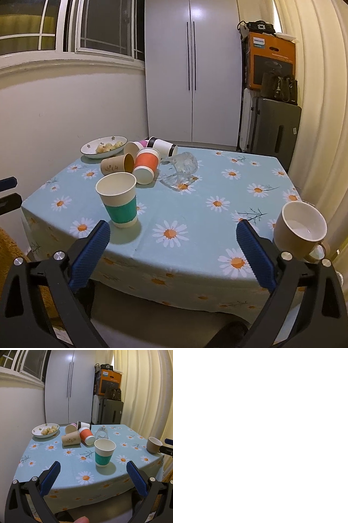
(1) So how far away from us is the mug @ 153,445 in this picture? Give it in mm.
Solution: Somewhere near 332 millimeters.
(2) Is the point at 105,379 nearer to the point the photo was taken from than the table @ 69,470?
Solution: nope
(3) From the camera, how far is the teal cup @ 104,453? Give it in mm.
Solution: Somewhere near 253 millimeters.
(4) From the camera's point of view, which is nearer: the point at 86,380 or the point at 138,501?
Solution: The point at 138,501, it seems.
